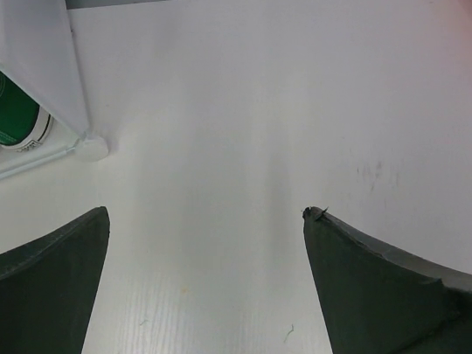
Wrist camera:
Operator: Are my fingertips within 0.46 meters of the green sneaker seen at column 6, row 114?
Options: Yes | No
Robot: Yes
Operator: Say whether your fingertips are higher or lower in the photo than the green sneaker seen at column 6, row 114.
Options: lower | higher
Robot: lower
